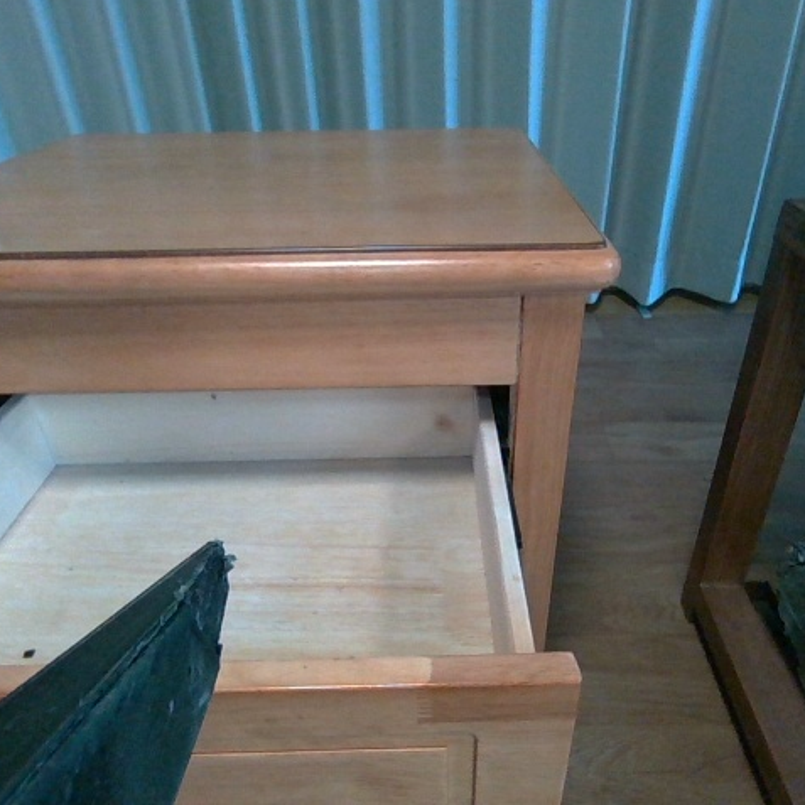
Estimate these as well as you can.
Left or right: where is the drawer seen at [383, 679] relative to the jaws? left
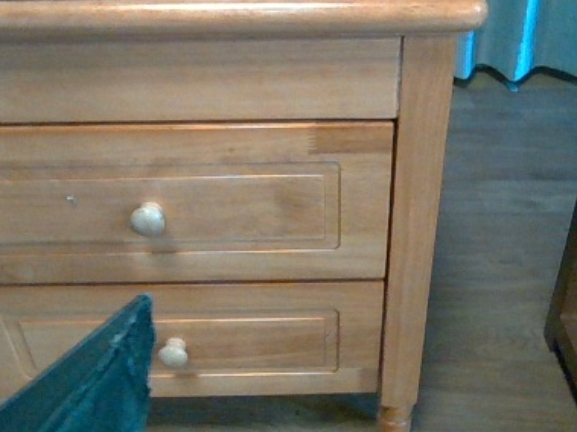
Left or right: where is the round pale knob seen at [148, 216] relative to the jaws? left
